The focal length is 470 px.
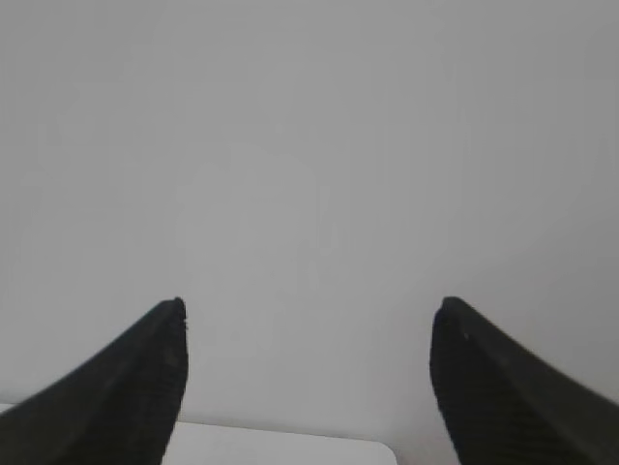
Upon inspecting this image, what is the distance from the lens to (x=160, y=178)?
59.3 cm

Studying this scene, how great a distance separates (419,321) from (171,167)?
40.4 cm

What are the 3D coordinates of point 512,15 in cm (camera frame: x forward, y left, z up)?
(53.7, -22.4, 22.3)

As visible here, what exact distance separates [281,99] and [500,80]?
257mm

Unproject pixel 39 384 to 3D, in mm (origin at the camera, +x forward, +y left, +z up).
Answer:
(742, 422, -261)

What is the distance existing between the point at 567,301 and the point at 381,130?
36.6 cm

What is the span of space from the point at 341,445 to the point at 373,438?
57mm

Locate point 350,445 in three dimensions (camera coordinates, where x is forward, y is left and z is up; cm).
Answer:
(78.0, -6.3, -37.5)

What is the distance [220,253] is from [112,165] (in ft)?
0.568

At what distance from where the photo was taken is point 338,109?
0.567 metres

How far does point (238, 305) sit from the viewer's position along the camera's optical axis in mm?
677

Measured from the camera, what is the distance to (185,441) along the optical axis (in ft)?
2.406

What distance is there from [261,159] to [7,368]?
1.711 feet

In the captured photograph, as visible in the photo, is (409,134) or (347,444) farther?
(347,444)

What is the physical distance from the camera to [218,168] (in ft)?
1.934

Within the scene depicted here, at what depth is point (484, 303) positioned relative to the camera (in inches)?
26.53

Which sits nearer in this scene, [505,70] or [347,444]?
[505,70]

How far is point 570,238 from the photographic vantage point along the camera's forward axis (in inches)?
24.91

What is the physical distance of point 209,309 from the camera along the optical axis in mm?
680

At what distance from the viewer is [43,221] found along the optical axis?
61.4cm

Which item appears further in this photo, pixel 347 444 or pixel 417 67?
pixel 347 444
